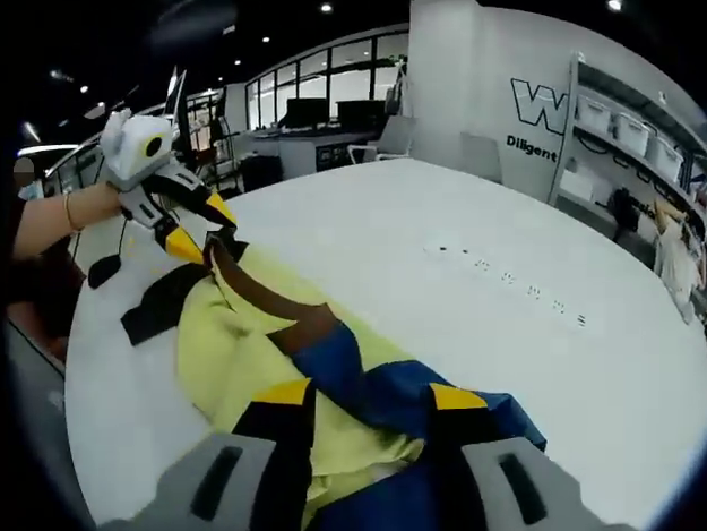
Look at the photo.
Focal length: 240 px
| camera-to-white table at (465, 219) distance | 41.8 centimeters |
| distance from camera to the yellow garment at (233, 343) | 15.4 centimeters |
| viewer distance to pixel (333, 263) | 29.5 centimeters |
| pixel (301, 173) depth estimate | 206.0 centimeters |
